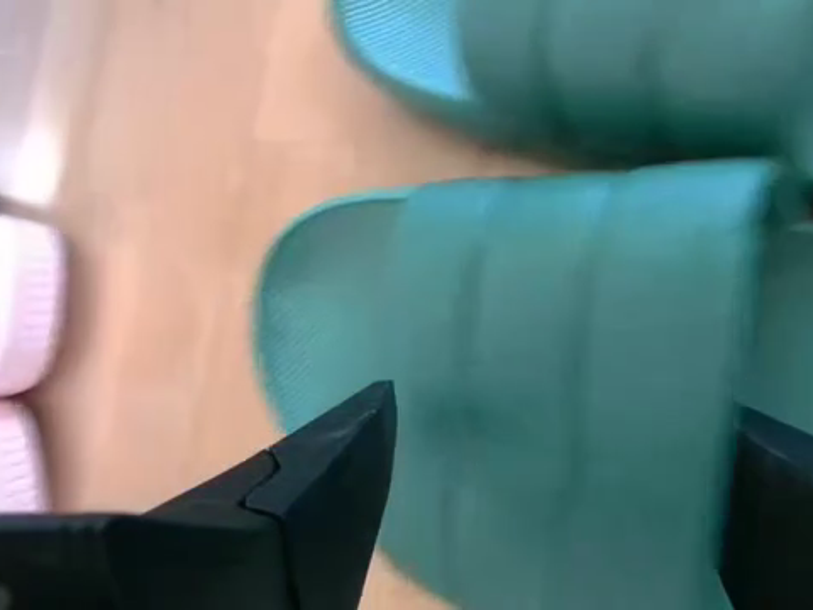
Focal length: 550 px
Give the sideways, vertical and forward/back distances from the fingertips to the green slide seen at (629, 82). [centimeters] Round it. -> 2 cm to the right, then 6 cm up, then 2 cm forward
